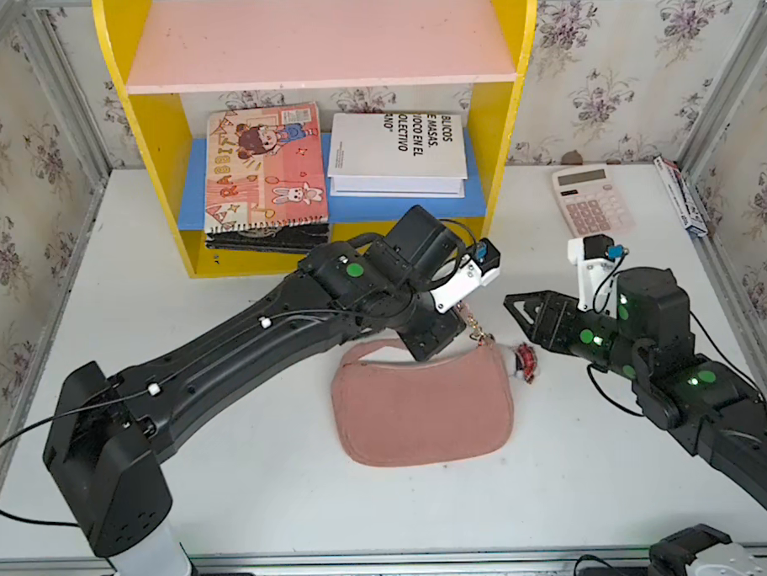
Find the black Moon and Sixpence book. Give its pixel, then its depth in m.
(245, 238), 1.082 m
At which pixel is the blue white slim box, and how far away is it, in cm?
(680, 189), 120.0 cm
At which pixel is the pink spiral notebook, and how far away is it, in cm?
(266, 169), 102.1 cm
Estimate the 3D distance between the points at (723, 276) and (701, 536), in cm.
56.0
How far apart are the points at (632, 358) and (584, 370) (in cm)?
10.2
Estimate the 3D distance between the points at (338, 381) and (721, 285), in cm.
69.7
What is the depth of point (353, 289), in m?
0.54
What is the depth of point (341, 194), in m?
0.99
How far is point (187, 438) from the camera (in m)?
0.46
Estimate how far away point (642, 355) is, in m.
0.62
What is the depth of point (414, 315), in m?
0.64
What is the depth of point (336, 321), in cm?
51.9
